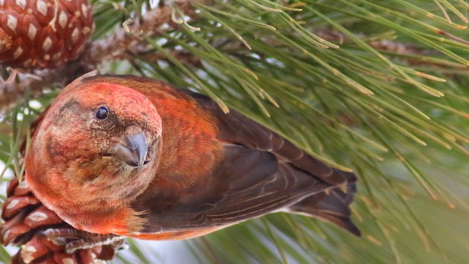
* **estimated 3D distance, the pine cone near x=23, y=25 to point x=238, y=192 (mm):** 113
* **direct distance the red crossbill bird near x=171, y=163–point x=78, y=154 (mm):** 54
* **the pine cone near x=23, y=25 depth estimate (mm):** 322
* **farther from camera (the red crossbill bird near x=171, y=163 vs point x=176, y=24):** red crossbill bird near x=171, y=163
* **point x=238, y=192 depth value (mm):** 395
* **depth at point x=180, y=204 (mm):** 386
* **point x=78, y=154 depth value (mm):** 346
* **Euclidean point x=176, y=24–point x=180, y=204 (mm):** 76
